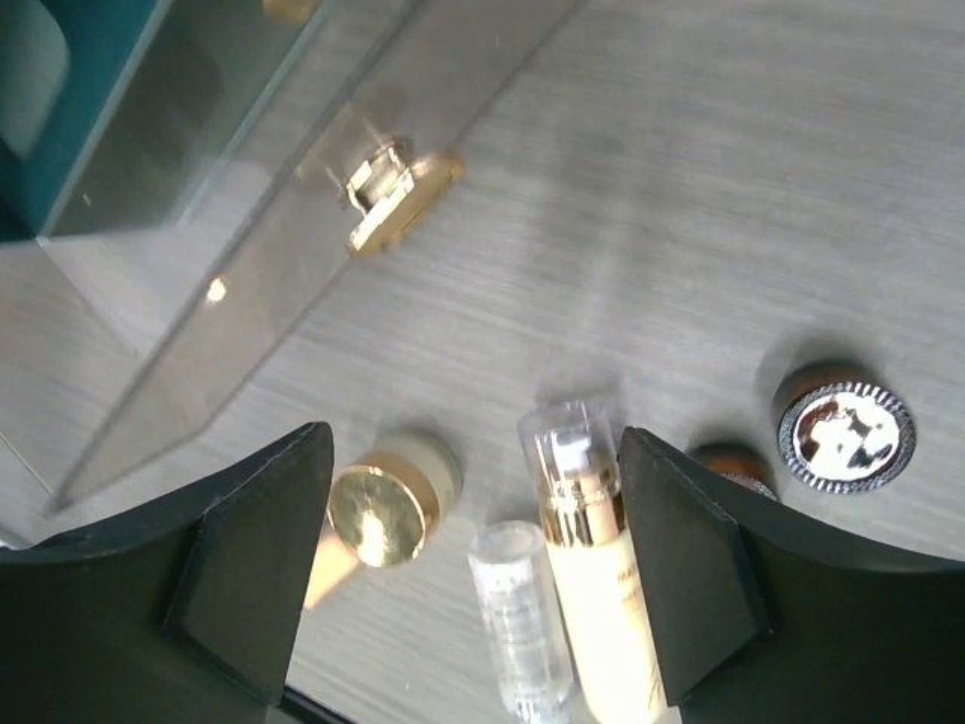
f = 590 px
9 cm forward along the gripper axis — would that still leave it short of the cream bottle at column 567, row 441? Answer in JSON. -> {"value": false}
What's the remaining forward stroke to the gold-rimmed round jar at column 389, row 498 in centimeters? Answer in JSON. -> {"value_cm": 4.9}
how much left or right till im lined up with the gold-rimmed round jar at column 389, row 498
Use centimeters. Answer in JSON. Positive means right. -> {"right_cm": -4.3}
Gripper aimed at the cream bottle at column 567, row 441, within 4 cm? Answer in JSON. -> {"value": false}
